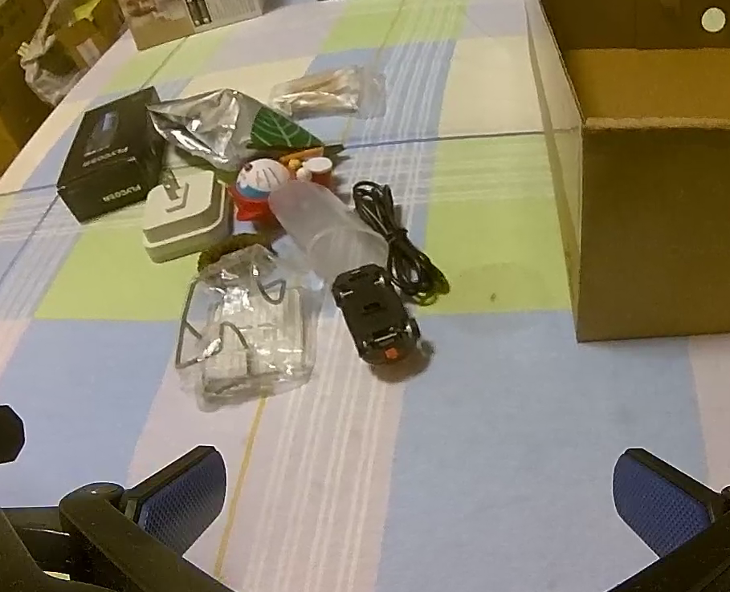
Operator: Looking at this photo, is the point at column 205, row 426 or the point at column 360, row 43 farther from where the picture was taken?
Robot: the point at column 360, row 43
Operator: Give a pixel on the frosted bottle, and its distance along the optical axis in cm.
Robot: column 324, row 227, 36 centimetres
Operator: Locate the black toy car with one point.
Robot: column 380, row 313
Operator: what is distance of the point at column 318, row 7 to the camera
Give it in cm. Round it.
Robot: Estimated at 67 centimetres.
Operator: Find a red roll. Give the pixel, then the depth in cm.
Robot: I don't see a red roll.
